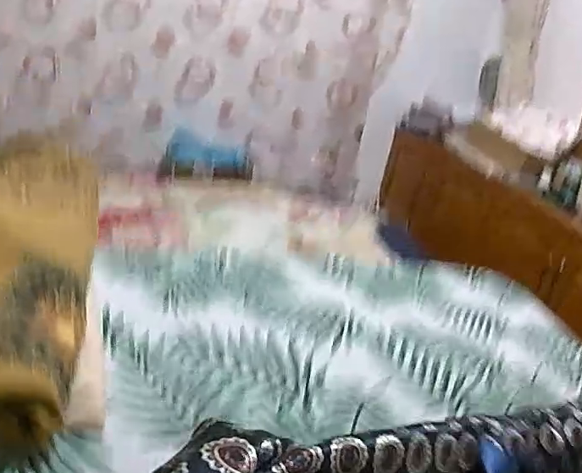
Q1. i need the depth for point (259, 43)
(A) 1.5 m
(B) 2.2 m
A1. (B) 2.2 m

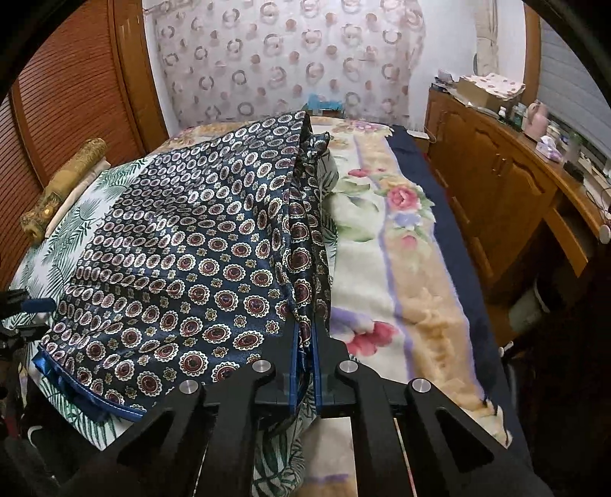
Q2. i need the depth for point (290, 107)
(A) 1.8 m
(B) 0.9 m
A2. (A) 1.8 m

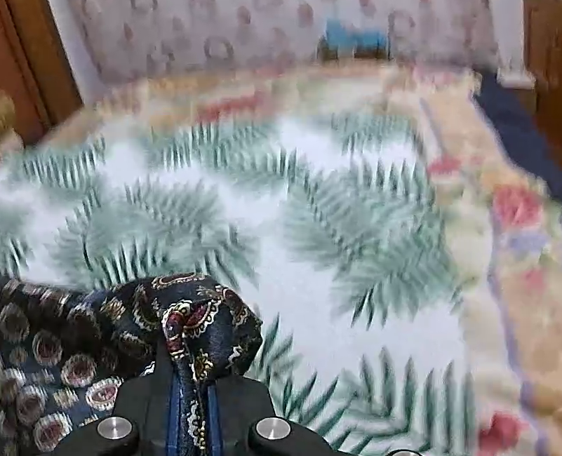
Q3. i need the depth for point (111, 219)
(A) 0.4 m
(B) 0.6 m
A3. (A) 0.4 m

